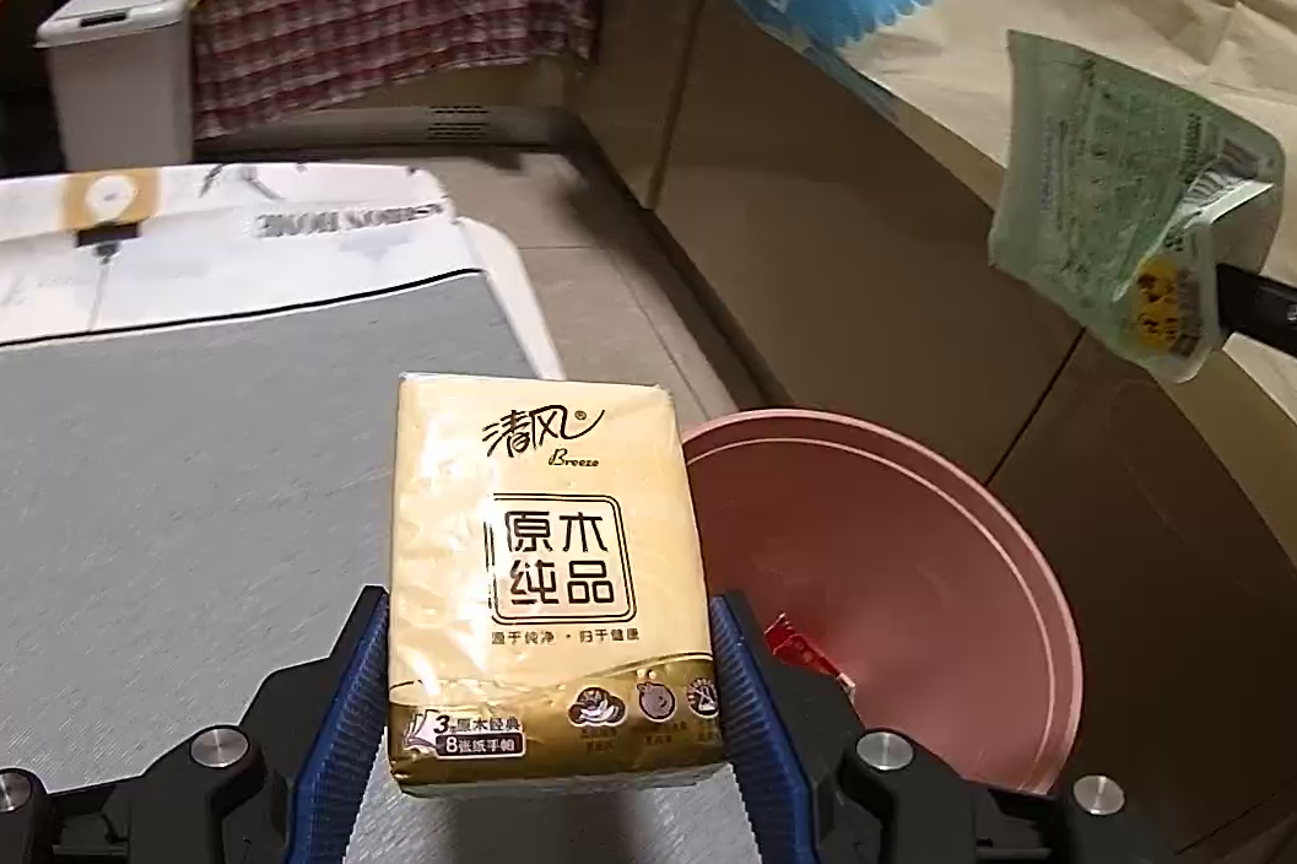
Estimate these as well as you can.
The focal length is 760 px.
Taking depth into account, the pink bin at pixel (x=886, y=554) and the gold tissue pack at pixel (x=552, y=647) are 38.2 cm apart.
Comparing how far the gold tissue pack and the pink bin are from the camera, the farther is the pink bin.
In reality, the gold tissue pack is 5.0 cm wide.
